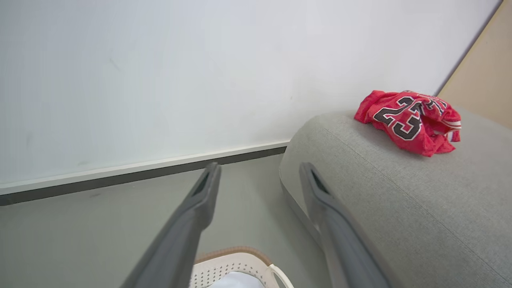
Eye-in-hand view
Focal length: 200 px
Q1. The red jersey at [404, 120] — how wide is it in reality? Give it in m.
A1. ~0.115 m

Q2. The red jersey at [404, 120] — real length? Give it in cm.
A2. ~22.7 cm

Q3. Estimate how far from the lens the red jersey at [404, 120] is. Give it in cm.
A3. ~37.0 cm

